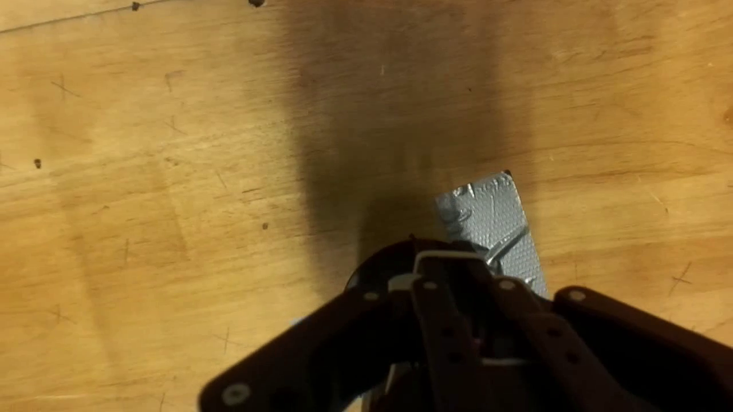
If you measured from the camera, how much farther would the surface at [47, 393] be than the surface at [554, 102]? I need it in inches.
about 2.0 inches
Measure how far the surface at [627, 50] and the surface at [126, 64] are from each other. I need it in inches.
about 11.2 inches
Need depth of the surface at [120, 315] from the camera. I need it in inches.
about 10.9 inches
